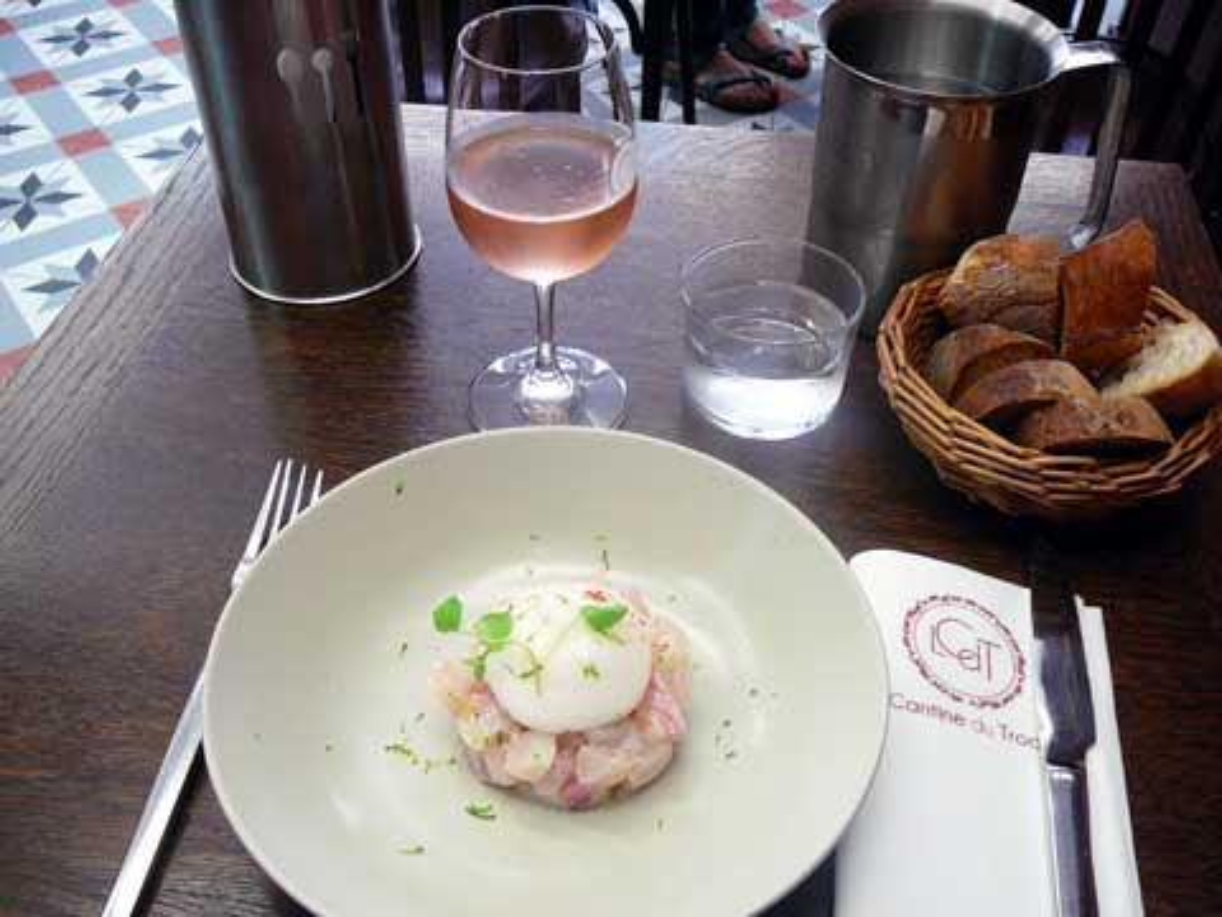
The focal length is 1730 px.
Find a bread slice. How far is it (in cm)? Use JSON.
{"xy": [1095, 426], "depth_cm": 70.5}
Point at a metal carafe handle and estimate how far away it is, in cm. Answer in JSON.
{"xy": [1106, 133], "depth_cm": 81.9}
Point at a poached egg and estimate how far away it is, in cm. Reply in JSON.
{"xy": [571, 661], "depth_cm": 63.1}
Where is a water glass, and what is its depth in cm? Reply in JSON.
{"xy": [770, 334], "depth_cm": 82.1}
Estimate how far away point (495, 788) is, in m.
0.640
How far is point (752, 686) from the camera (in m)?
0.666
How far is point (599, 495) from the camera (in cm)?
71.0
